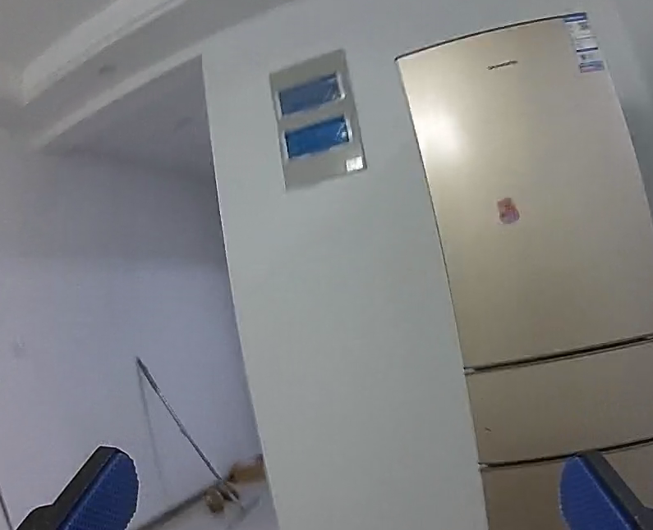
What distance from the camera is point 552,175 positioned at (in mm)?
1080

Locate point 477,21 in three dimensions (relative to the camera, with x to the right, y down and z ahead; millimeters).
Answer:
(548, -916, 1662)

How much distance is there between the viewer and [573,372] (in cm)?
104.2

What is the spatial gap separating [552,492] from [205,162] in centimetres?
326.3

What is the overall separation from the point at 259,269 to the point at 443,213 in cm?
95.5

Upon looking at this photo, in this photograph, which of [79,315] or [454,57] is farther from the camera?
[79,315]

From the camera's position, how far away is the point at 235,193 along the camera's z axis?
2.009m

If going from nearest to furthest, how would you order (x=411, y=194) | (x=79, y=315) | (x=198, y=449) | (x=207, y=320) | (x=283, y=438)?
(x=411, y=194), (x=283, y=438), (x=79, y=315), (x=198, y=449), (x=207, y=320)

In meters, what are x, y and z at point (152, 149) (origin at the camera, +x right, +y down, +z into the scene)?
(-1.159, -0.782, 3.172)

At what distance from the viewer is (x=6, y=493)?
76.27 inches

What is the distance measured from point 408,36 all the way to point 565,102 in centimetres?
87.9

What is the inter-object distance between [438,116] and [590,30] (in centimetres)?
46.5

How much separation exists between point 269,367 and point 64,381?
1374mm

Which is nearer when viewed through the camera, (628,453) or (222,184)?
(628,453)

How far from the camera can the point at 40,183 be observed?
2.598 meters

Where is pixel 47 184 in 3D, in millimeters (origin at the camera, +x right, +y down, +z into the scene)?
(-1655, -507, 2646)

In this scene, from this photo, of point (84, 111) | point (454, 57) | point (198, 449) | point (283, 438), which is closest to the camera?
point (454, 57)

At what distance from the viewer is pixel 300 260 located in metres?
1.891

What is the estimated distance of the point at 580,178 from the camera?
3.457ft

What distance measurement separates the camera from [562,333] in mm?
1058

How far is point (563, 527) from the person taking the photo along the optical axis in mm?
1016

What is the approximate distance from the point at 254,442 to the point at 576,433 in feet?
10.703

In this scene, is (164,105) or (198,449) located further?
(198,449)
